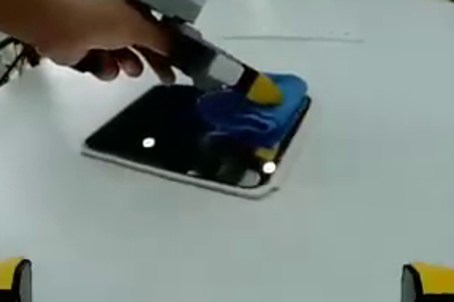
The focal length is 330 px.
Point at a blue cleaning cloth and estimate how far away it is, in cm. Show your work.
Pixel: (225, 109)
Edge pixels: (214, 129), (304, 98)
Size in the image = √((304 − 214)² + (129 − 98)²) = 95 px
True size ≈ 9.7 cm
Distance from the camera = focal length × true size ÷ size in the image = 330 × 9.7 ÷ 95 = 33.7 cm
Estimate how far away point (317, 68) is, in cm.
42.8
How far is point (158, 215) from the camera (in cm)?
25.6
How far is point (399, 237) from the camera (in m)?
0.184
